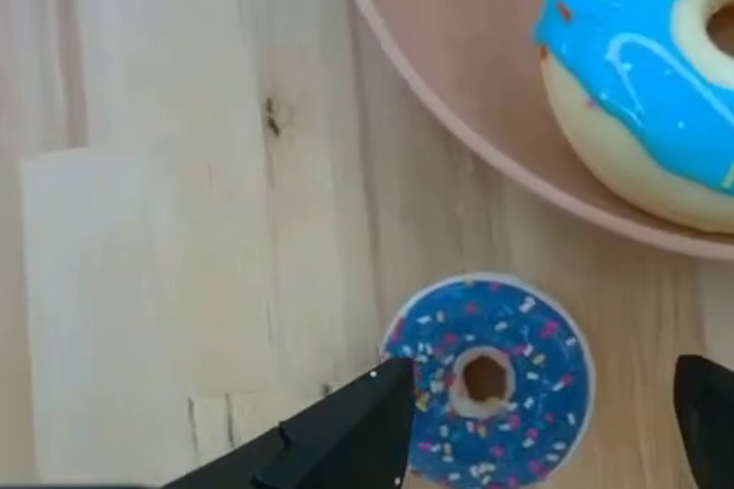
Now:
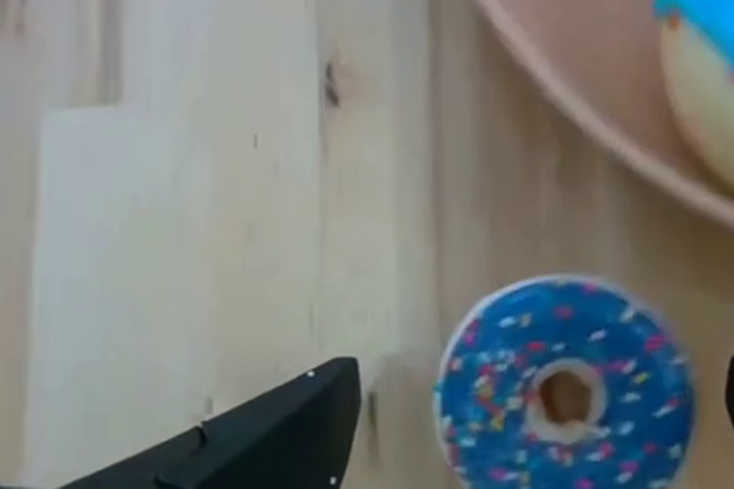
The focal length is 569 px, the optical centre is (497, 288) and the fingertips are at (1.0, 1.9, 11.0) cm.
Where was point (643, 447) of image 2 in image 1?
[543, 417]
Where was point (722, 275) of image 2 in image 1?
[617, 263]
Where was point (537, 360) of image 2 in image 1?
[452, 350]
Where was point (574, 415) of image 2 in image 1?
[494, 393]
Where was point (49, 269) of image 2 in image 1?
[42, 293]
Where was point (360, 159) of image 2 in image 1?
[302, 182]
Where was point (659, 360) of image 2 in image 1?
[554, 343]
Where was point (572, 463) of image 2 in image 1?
[485, 434]
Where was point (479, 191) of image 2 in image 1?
[407, 200]
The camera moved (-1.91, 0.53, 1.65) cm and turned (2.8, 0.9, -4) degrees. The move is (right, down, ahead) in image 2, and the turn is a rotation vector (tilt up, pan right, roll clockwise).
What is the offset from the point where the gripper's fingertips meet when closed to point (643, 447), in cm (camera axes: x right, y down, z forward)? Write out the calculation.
In image 1: (543, 417)
Lens distortion: small
Corrected for the turn = (543, 417) rotated by (-2.8, -0.9, 4) degrees = (524, 449)
Disparity in x = 524 - 643 = -119 px
Pixels from centre = 524 - 497 = 27 px
Depth = (focal length * move right - pixels from centre * move ahead) / disparity = (569 * (-1.91) - 27 * 1.65) / (-119) = (-1086.79 - 44.55) / (-119) = -1131.34 / (-119) = 9.5 cm
Right of the camera = (x - centre x) * depth / focal length = (643 - 497) * 9.5 / 569 = 2.4 cm
Down from the camera = (y - centre y) * depth / focal length = (447 - 288) * 9.5 / 569 = 2.7 cm
Offset = (right, down, depth) - fingertips = (2.4, 2.7, 9.5) - (1.0, 1.9, 11.0) = (1.4, 0.8, -1.5) cm
Between the fingers? yes
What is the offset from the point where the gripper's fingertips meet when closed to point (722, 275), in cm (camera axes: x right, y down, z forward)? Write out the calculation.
In image 1: (617, 263)
Lens distortion: small
Corrected for the turn = (617, 263) rotated by (-2.8, -0.9, 4) degrees = (608, 299)
Disparity in x = 608 - 722 = -114 px
Pixels from centre = 608 - 497 = 111 px
Depth = (focal length * move right - pixels from centre * move ahead) / disparity = (569 * (-1.91) - 111 * 1.65) / (-114) = (-1086.79 - 183.15) / (-114) = -1269.94 / (-114) = 11.1 cm
Right of the camera = (x - centre x) * depth / focal length = (722 - 497) * 11.1 / 569 = 4.4 cm
Down from the camera = (y - centre y) * depth / focal length = (275 - 288) * 11.1 / 569 = -0.3 cm
Offset = (right, down, depth) - fingertips = (4.4, -0.3, 11.1) - (1.0, 1.9, 11.0) = (3.4, -2.2, 0.1) cm
Between the fingers? no
